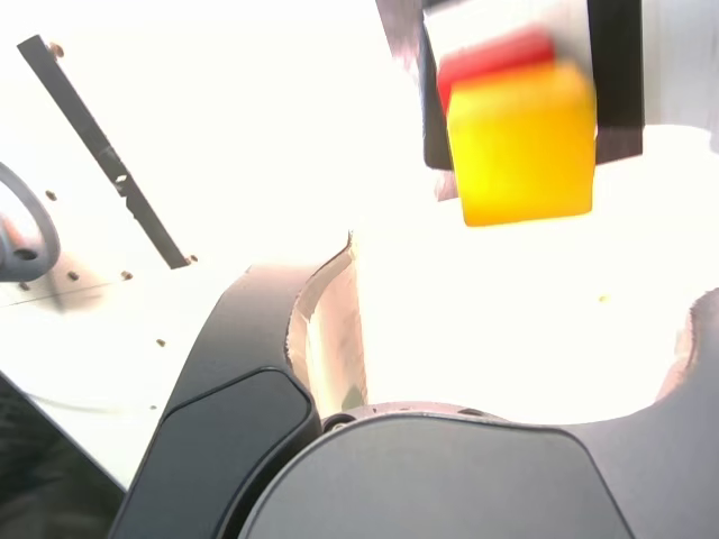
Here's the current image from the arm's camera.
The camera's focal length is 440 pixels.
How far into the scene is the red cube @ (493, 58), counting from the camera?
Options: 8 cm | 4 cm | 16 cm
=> 16 cm
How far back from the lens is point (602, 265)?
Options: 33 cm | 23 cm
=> 23 cm
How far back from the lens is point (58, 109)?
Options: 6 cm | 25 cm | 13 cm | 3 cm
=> 25 cm
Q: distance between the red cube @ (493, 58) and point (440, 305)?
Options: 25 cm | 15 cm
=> 15 cm
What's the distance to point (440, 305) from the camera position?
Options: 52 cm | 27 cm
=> 27 cm
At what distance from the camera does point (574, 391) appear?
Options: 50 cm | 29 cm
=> 29 cm
